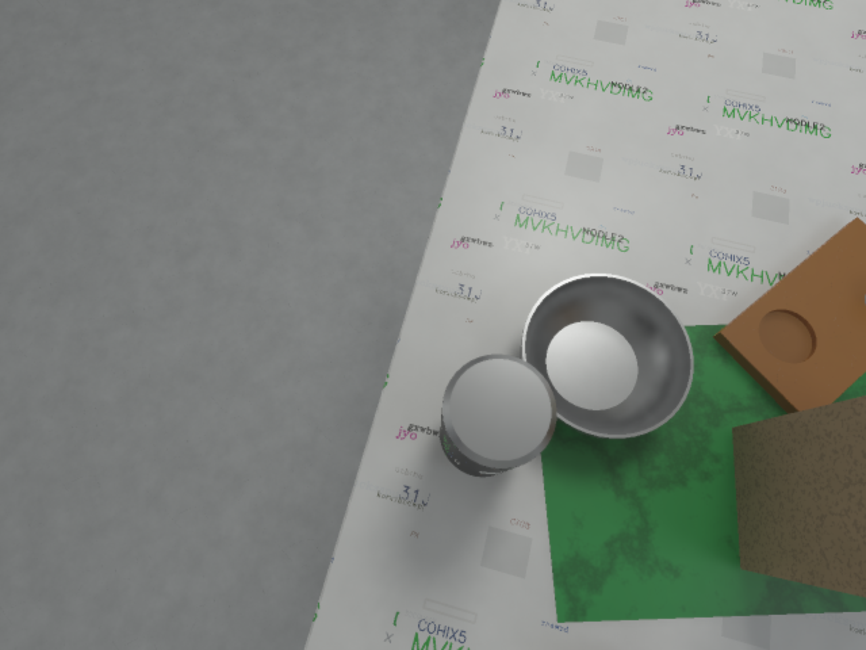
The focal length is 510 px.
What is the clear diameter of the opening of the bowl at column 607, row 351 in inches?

around 4.9 in

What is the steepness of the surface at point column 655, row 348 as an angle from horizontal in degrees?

around 44°

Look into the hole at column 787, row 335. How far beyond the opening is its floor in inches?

around 0.2 in

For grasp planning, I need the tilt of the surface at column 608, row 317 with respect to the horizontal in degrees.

around 33°

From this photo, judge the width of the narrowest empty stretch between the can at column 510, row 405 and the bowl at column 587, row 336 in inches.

around 0.4 in

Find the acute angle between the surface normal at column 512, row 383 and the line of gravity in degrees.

around 0°

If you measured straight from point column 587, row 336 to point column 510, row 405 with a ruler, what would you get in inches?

around 6.5 in

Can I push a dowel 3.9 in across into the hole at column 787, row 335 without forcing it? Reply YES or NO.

NO

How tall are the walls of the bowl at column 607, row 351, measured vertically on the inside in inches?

around 1.5 in

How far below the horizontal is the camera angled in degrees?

around 71°

